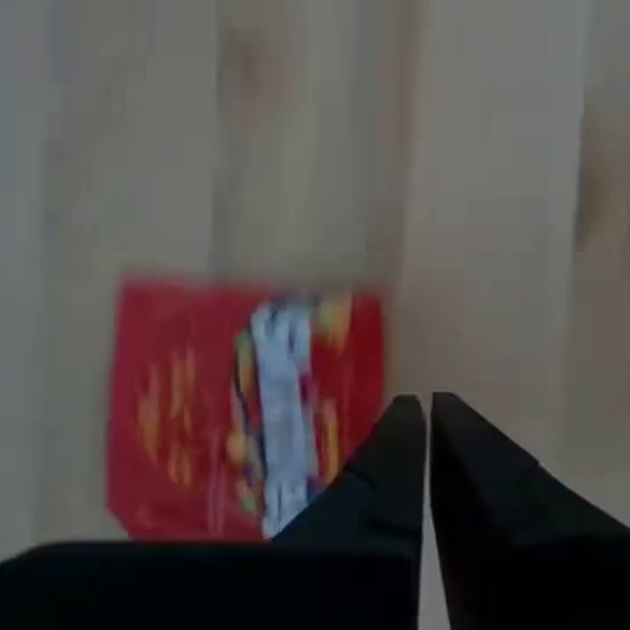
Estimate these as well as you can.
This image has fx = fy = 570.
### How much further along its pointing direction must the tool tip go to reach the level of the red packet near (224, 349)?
Roughly 3.2 centimeters

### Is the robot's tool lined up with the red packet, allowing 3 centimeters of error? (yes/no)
No

